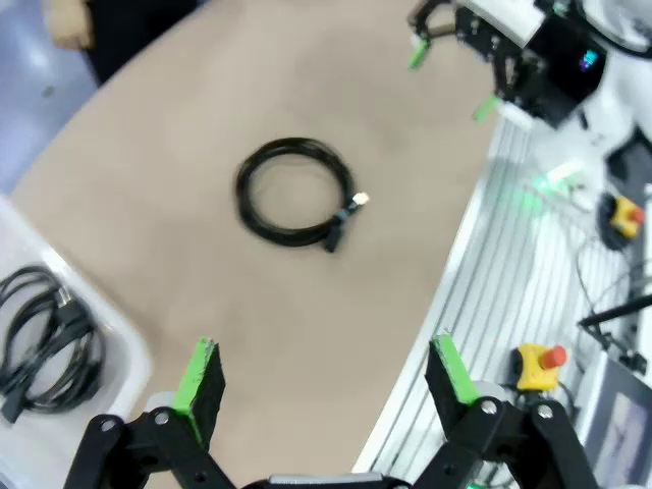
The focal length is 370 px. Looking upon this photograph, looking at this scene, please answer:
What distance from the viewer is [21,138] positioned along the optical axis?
1343 millimetres

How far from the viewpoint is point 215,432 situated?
362mm

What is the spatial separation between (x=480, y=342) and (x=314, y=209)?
0.387m

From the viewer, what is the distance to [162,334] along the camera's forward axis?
1.270 feet

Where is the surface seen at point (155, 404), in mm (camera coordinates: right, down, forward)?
(-52, 47, 99)

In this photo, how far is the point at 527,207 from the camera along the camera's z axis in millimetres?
730

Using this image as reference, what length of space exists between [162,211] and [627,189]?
266.0 cm

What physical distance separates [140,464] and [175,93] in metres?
0.541

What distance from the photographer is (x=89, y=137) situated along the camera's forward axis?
0.452m

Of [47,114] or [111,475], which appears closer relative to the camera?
[111,475]

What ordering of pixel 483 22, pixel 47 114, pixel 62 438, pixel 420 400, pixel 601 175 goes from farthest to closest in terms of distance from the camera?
pixel 47 114 > pixel 601 175 > pixel 420 400 > pixel 62 438 > pixel 483 22

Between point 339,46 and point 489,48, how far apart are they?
36.2 centimetres

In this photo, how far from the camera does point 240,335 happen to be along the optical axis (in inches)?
15.88

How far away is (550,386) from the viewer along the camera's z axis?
0.530 metres

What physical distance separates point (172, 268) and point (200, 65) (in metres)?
0.342

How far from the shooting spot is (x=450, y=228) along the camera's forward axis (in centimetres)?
49.8

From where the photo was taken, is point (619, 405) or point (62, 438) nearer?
point (62, 438)

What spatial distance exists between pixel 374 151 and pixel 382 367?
29.9 centimetres

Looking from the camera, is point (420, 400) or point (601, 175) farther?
point (601, 175)

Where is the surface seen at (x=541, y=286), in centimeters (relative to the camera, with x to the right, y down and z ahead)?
(44.8, 7.1, 66.9)

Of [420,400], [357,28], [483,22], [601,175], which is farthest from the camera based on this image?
[601,175]

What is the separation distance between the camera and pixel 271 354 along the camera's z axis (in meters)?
0.402

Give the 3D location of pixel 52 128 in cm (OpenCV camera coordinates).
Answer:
(-132.9, -60.4, 138.9)
